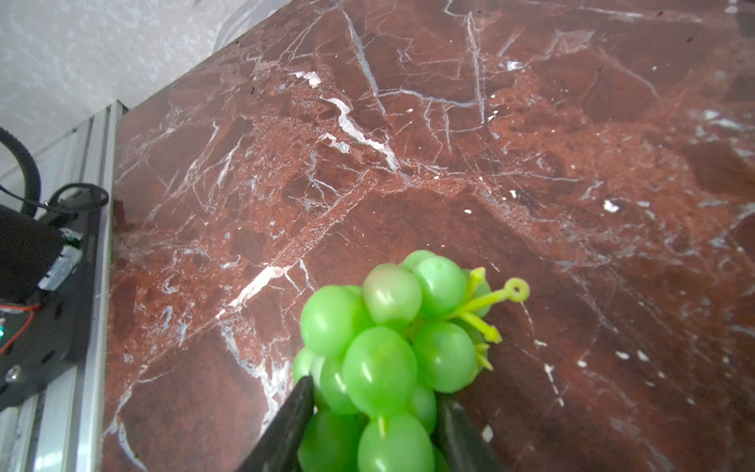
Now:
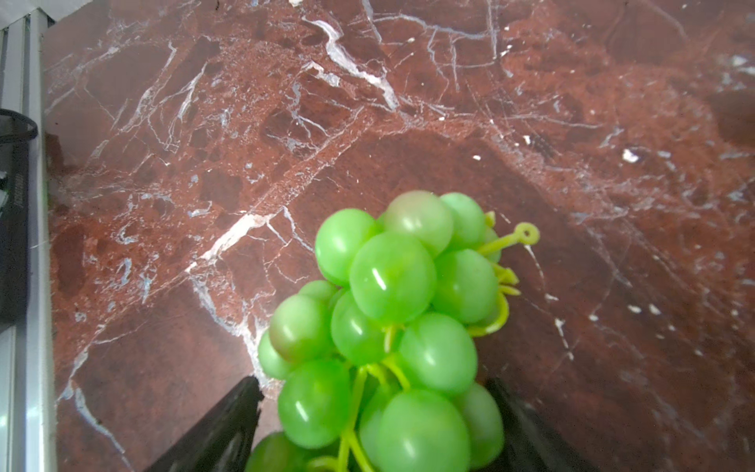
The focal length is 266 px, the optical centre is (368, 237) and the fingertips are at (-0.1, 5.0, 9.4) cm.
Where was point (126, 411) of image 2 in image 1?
[159, 446]
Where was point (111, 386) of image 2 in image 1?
[148, 422]
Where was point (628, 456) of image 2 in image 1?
out of view
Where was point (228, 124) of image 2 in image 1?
[256, 188]
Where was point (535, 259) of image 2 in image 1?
[523, 305]
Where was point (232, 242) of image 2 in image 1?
[255, 291]
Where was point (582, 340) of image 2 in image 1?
[572, 386]
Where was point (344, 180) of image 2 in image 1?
[351, 234]
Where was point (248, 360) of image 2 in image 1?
[264, 401]
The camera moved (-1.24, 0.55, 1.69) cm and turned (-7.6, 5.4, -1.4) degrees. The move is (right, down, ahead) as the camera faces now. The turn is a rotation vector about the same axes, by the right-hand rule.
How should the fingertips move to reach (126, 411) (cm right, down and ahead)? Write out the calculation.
Match in image 1: (159, 446)
Lens distortion: small
With the camera's turn undone = (159, 446) rotated by (7.6, -5.4, 1.4) degrees = (133, 402)
Parallax in y = 402 - 411 = -9 px, too small to triangulate
Depth by eye ~ 12.3 cm
Right of the camera ~ -11.2 cm
Down from the camera ~ 7.6 cm
From the fingertips = (right, down, depth) - fingertips = (-11.2, 7.6, 12.3) - (-0.1, 5.0, 9.4) = (-11.1, 2.6, 2.9) cm
Between the fingers? no
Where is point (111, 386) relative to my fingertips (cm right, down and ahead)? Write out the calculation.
Match in image 1: (148, 422)
Lens distortion: small
With the camera's turn undone = (148, 422) rotated by (7.6, -5.4, 1.4) degrees = (119, 381)
Parallax in x = 119 - 111 = 8 px, too small to triangulate
Depth by eye ~ 12.9 cm
Right of the camera ~ -12.5 cm
Down from the camera ~ 6.8 cm
From the fingertips = (right, down, depth) - fingertips = (-12.5, 6.8, 12.9) - (-0.1, 5.0, 9.4) = (-12.4, 1.8, 3.5) cm
Between the fingers? no
